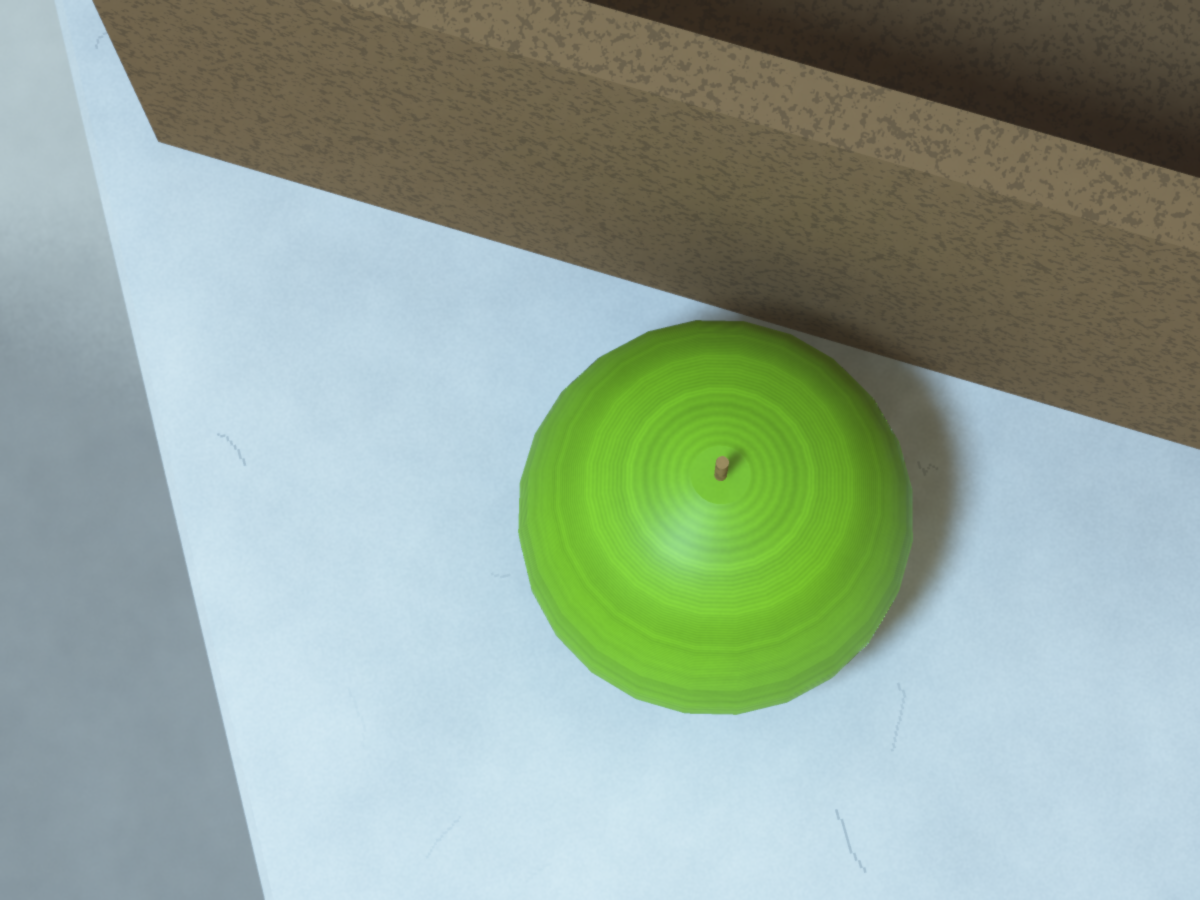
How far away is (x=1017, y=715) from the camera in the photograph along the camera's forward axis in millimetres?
611

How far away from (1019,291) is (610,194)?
0.283 ft

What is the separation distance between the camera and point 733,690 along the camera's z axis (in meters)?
0.56

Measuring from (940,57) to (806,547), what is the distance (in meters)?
0.15

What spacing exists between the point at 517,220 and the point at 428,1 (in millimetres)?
101

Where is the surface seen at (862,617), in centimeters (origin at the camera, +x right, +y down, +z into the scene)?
(5.2, 3.3, 56.3)

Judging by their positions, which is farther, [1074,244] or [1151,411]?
[1151,411]

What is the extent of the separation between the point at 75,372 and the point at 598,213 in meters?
0.91

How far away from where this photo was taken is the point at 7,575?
1.44 meters

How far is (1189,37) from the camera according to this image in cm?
64.5

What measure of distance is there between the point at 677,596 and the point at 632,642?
15 mm

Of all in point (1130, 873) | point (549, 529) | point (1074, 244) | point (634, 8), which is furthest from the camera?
point (634, 8)

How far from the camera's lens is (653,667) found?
0.56 m

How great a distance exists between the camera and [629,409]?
557mm

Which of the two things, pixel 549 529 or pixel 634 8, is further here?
pixel 634 8

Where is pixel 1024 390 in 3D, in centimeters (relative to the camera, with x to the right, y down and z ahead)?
(9.4, -1.3, 62.3)

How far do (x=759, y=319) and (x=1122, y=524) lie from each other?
3.62 inches

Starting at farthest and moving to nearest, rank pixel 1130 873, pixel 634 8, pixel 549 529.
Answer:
1. pixel 634 8
2. pixel 1130 873
3. pixel 549 529

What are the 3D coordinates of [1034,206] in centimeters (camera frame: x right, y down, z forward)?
(7.9, -4.4, 51.4)

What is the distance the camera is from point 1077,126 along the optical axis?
25.21 inches

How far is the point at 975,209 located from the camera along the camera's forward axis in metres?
0.53

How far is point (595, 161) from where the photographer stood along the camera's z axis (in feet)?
1.85
